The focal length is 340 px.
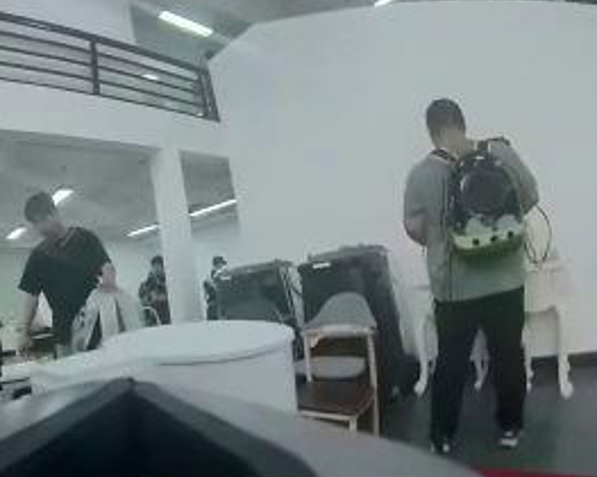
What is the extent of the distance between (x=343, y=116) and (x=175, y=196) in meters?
1.64

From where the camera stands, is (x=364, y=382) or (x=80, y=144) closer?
(x=364, y=382)

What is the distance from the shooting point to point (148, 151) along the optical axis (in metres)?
2.94

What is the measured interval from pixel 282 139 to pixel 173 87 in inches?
54.65

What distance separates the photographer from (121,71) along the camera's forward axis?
287.5 cm

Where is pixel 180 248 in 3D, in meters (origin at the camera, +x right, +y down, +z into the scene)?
(-1.016, 0.099, 2.909)

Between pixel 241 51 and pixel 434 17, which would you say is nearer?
pixel 434 17

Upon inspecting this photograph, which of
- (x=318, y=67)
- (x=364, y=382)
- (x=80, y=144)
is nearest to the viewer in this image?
(x=364, y=382)

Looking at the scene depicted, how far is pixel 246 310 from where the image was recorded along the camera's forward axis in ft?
8.18

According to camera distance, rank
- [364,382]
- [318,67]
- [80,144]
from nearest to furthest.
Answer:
[364,382] < [80,144] < [318,67]

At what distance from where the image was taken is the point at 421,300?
2516mm

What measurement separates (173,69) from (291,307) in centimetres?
290.2

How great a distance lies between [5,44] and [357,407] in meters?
3.60

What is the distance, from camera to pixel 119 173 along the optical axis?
11.634 ft

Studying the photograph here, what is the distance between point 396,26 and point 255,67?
1.45 metres

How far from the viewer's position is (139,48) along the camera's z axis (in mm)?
3061

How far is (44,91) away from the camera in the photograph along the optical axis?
2061 mm

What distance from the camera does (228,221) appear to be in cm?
471.5

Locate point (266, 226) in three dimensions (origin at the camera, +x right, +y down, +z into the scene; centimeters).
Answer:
(-29.4, -11.7, 333.4)

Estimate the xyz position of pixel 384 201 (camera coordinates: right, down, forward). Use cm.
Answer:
(66.8, -28.0, 279.8)

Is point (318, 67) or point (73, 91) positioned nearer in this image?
point (73, 91)

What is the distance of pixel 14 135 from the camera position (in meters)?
1.89

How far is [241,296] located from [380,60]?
2193 mm
